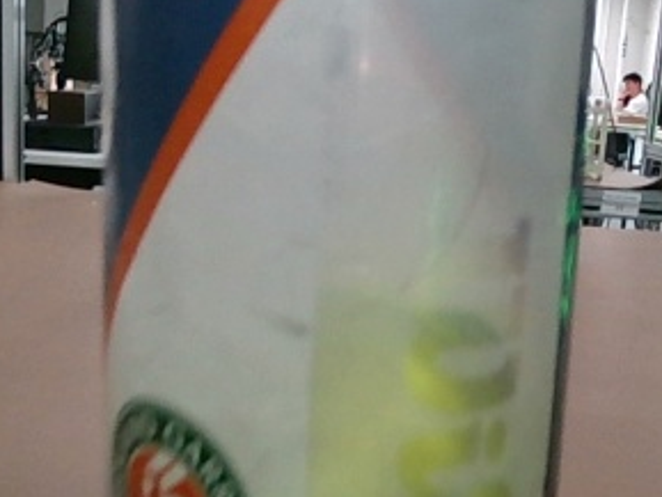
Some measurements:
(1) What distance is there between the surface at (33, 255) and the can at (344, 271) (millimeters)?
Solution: about 773mm
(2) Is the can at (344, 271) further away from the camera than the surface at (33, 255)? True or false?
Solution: false
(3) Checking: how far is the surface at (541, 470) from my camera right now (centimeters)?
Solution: about 12.7cm
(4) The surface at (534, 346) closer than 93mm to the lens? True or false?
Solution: false
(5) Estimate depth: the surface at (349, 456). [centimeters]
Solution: about 11.3cm
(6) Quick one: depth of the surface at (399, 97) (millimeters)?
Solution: about 103mm
